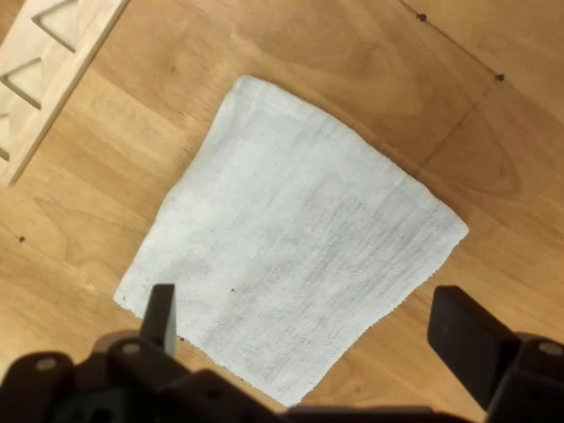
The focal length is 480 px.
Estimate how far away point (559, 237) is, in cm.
36.1
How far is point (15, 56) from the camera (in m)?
0.335
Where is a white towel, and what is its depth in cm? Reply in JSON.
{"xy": [300, 235], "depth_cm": 37.9}
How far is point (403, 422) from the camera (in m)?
0.092
